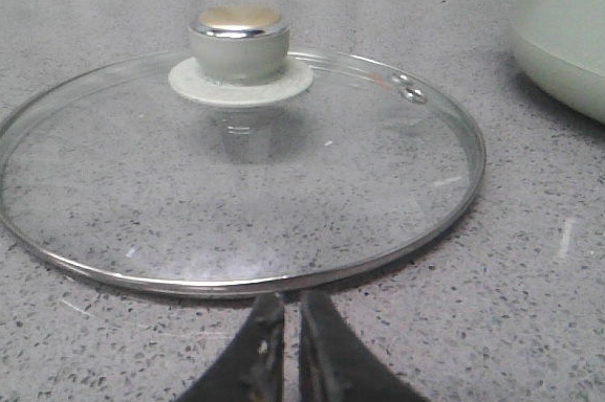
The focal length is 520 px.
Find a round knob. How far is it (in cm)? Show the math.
Pixel: (238, 42)
Edge pixels: (191, 45), (287, 45)
Size in the image = 287 - 191 = 96 px
Actual size ≈ 4.9 cm
Distance = focal length · actual size / size in the image = 520 · 4.9 / 96 = 26.5 cm
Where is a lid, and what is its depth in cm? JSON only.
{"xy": [139, 186], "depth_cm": 24.3}
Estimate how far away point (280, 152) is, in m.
0.270
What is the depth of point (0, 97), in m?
0.325
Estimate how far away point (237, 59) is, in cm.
25.6
